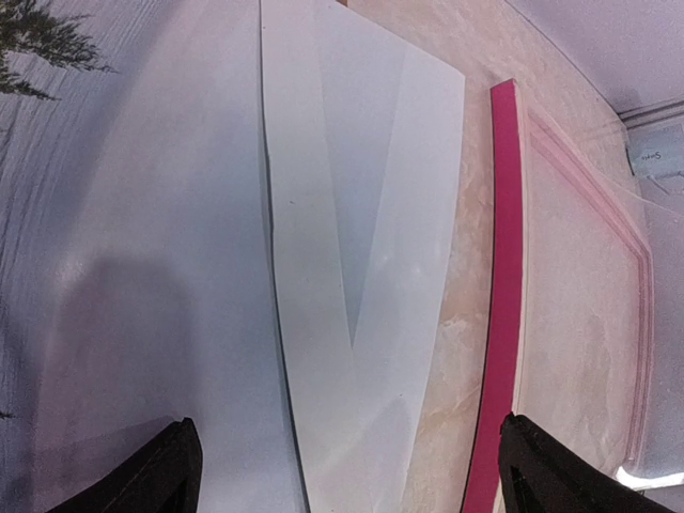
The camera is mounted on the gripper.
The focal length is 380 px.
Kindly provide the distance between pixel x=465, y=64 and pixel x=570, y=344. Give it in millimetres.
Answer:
220 millimetres.
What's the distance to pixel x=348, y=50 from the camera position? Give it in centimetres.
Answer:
15 centimetres.
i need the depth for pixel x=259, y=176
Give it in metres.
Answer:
0.12 metres.
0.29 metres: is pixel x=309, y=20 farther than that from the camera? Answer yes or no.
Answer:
No.
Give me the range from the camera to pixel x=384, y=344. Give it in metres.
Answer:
0.14 metres.
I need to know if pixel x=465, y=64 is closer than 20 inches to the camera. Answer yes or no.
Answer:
Yes.
